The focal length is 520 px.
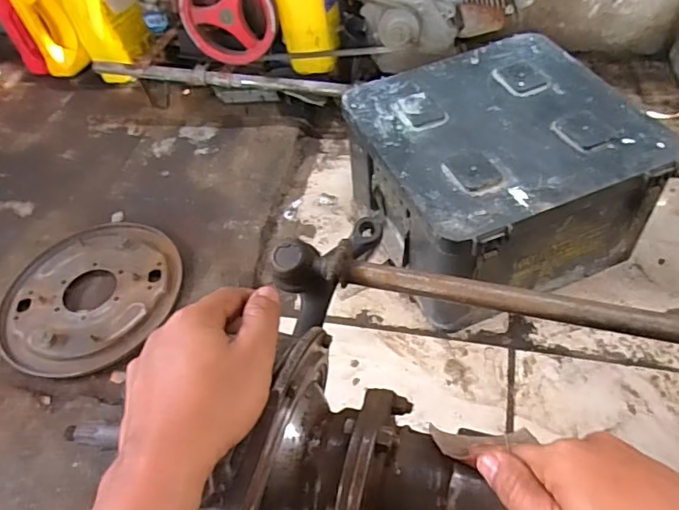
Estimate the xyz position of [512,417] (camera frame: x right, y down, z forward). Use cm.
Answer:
(23.4, 22.1, 71.0)

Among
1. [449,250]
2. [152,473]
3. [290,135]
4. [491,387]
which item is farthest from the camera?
[290,135]

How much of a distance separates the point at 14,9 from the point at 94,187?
420 millimetres

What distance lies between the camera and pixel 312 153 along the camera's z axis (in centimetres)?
107.5

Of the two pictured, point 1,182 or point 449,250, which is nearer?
point 449,250

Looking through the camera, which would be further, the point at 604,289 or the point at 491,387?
the point at 604,289

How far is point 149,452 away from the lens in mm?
252

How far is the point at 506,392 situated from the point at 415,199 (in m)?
0.302

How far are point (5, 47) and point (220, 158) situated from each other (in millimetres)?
763

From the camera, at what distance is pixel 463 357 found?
0.771m

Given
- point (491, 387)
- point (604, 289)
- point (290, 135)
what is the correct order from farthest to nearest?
point (290, 135)
point (604, 289)
point (491, 387)

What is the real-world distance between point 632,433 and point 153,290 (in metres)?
0.728

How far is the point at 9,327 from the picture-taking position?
828 millimetres

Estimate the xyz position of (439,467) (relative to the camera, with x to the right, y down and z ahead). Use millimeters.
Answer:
(68, 145, 357)

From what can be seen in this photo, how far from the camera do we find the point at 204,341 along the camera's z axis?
0.289m

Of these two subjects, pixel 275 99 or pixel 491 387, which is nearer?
pixel 491 387

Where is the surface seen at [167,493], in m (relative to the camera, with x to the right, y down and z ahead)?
(-0.080, 0.110, 0.243)

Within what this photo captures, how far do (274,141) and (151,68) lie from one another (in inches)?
11.07

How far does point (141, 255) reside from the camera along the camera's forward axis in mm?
898

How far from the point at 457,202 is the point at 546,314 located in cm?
27.7

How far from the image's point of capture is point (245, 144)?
3.519 ft

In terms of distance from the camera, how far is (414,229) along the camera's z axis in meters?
0.727

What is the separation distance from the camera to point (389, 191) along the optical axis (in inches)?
30.72
